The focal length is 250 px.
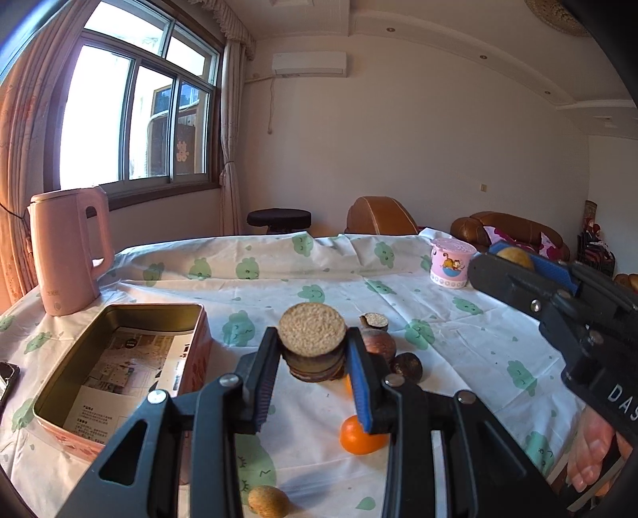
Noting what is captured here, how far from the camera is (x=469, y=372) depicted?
22.3 centimetres

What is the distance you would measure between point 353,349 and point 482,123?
323.6 centimetres

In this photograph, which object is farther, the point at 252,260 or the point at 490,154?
the point at 490,154

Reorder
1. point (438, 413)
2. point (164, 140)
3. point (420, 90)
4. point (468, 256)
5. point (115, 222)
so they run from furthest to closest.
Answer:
point (420, 90)
point (164, 140)
point (115, 222)
point (468, 256)
point (438, 413)

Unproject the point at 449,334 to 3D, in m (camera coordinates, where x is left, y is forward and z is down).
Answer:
(-0.194, 0.296, 0.087)

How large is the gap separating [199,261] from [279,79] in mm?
2630

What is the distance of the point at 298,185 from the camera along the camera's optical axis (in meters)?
2.465

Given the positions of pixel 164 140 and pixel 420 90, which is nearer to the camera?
pixel 164 140

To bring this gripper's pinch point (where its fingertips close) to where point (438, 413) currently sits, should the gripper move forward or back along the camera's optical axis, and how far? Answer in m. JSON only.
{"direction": "back", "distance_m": 0.069}

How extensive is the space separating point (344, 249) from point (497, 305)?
13.16 inches

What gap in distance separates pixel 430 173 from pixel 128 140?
8.941 feet

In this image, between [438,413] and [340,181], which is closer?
[438,413]

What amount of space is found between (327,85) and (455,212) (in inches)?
78.78

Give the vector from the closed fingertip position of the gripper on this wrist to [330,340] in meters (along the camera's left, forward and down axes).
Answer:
(-0.008, -0.025, -0.005)

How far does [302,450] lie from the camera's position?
15.3cm

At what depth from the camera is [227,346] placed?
26.6cm

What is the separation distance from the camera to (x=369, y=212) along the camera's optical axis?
148.8cm

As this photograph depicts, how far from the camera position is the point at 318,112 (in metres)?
2.158

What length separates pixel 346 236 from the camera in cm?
53.9

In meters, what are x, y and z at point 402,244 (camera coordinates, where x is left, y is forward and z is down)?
(-0.207, 0.533, -0.065)

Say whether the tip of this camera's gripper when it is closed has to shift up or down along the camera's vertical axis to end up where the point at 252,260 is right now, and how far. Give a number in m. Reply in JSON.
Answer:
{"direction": "up", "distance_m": 0.057}

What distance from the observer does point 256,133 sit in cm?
228.3

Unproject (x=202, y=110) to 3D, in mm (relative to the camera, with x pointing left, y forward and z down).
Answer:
(1051, 1788, -1563)

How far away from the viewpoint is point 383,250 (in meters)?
0.512

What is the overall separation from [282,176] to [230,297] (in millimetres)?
2331

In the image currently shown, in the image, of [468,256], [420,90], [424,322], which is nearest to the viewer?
[424,322]

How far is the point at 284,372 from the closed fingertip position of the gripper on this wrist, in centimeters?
12.8
